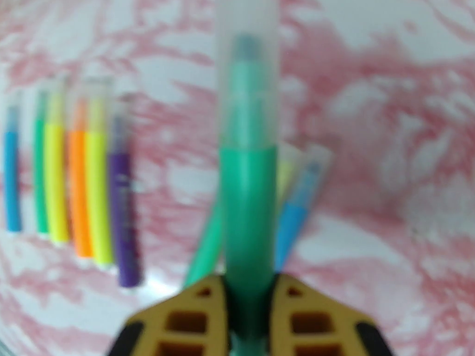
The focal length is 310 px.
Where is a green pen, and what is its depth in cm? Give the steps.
Position in the image: (257, 124)
Endpoints: (219, 188), (275, 187)
Size in the image = √((275 − 219)² + (188 − 187)²) = 56 px
True size ≈ 1.4 cm
Depth = focal length × true size / size in the image = 310 × 1.4 / 56 = 7.8 cm
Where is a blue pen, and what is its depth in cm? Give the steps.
Position in the image: (318, 157)
Endpoints: (285, 202), (309, 212)
Size in the image = √((309 − 285)² + (212 − 202)²) = 26 px
True size ≈ 1.4 cm
Depth = focal length × true size / size in the image = 310 × 1.4 / 26 = 16.7 cm
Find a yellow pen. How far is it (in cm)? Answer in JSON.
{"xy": [55, 109], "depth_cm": 20.9}
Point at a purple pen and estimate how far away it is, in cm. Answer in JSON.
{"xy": [119, 159], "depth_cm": 18.9}
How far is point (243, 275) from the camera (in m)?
0.077
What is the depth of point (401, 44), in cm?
17.7
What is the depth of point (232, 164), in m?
0.073
